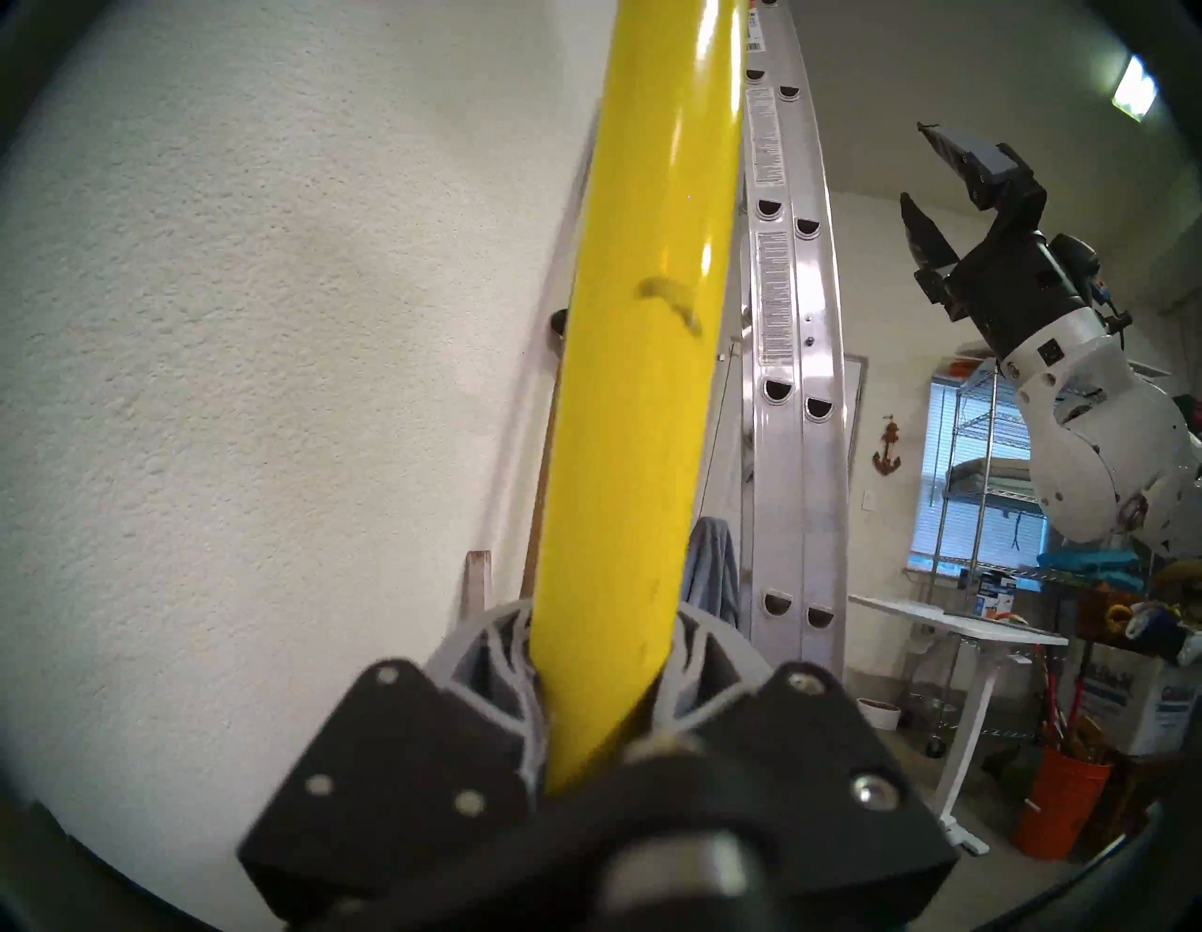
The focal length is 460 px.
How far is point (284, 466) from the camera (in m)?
0.23
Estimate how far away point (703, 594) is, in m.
1.12
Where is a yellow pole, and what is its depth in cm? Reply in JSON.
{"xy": [644, 318], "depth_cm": 8.1}
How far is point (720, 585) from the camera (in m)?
1.13
